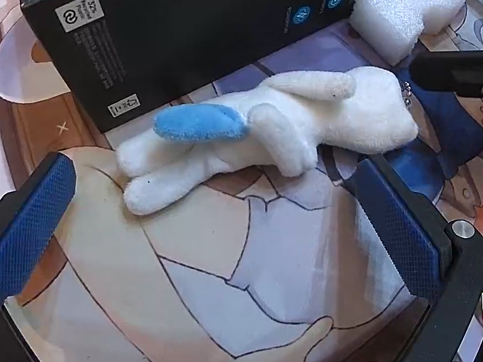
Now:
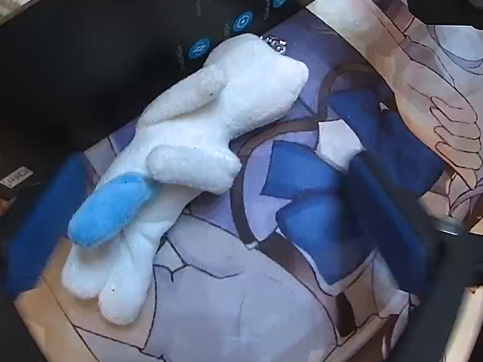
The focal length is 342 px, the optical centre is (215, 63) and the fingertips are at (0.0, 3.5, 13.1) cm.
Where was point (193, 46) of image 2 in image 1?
[298, 12]
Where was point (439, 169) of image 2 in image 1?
out of view
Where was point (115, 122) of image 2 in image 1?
[220, 70]
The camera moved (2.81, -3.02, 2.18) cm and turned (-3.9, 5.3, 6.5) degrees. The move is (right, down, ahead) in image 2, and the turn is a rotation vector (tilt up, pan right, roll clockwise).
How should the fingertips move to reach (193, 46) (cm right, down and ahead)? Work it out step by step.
Match in image 1: (298, 12)
Lens distortion: small
With the camera's turn undone = (298, 12) rotated by (3.9, -5.3, -6.5) degrees = (259, -18)
Shift in x = 259 − 193 = 66 px
Pixels from centre = 259 − 215 = 44 px
Depth = (focal length × move right − pixels from centre × move ahead) ÷ shift = (342 × 2.81 − 44 × 2.18) ÷ 66 = (961.02 − 95.92) ÷ 66 = 865.1 ÷ 66 = 13.1 cm
Right of the camera = (x − centre x) × depth ÷ focal length = (193 − 215) × 13.1 ÷ 342 = -0.8 cm
Down from the camera = (y − centre y) × depth ÷ focal length = (46 − 63) × 13.1 ÷ 342 = -0.7 cm
Offset = (right, down, depth) − fingertips = (-0.8, -0.7, 13.1) − (0.0, 3.5, 13.1) = (-0.8, -4.2, 0.0) cm
If I closed now, would that point be between the fingertips? no
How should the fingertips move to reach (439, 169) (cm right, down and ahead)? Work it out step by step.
Match in image 1: out of view, so can't triangulate
Estimated depth ≈ 11.5 cm
Right of the camera ≈ 9.4 cm
Down from the camera ≈ 4.4 cm
Offset = (right, down, depth) − fingertips = (9.4, 4.4, 11.5) − (0.0, 3.5, 13.1) = (9.4, 0.9, -1.6) cm
If I closed now, would that point be between the fingertips? no
